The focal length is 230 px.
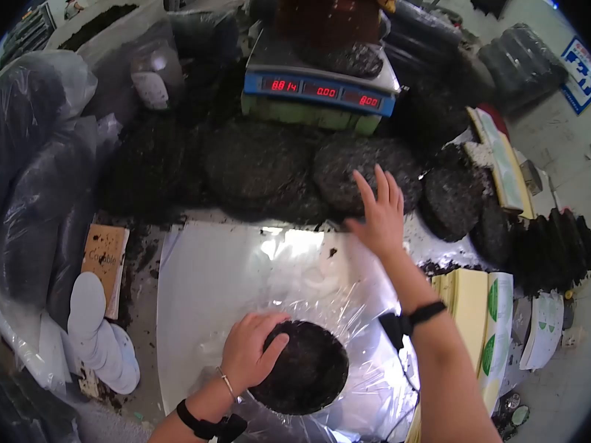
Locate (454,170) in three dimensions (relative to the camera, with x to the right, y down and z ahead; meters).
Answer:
(0.498, -0.165, 0.574)

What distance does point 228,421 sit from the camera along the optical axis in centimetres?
25.4

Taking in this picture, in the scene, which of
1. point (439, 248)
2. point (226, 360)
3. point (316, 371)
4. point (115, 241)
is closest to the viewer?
point (226, 360)

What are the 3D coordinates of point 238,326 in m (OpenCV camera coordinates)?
(-0.093, 0.171, 0.336)

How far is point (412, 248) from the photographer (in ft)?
1.634

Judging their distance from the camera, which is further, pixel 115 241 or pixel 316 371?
pixel 115 241

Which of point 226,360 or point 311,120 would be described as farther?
point 311,120

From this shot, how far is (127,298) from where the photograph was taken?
37.5 centimetres

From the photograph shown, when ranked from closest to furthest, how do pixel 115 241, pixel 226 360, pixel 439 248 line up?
pixel 226 360 < pixel 115 241 < pixel 439 248

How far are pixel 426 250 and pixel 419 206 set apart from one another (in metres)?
0.114

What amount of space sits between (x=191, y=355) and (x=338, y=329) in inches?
11.05

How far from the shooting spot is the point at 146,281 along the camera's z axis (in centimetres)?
39.7

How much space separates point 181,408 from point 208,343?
148 millimetres

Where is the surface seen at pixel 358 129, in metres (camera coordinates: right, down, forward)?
(0.165, -0.244, 0.555)

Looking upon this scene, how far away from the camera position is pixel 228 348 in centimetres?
30.7

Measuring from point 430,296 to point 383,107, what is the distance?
0.405 meters

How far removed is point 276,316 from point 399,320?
0.631 ft

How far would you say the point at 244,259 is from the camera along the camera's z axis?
422 millimetres

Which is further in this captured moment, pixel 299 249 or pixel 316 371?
pixel 299 249

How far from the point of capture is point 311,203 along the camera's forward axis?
0.453 m

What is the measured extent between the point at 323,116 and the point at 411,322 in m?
0.496

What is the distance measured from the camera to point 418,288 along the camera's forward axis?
0.312m

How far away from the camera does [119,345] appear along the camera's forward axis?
31.1 centimetres
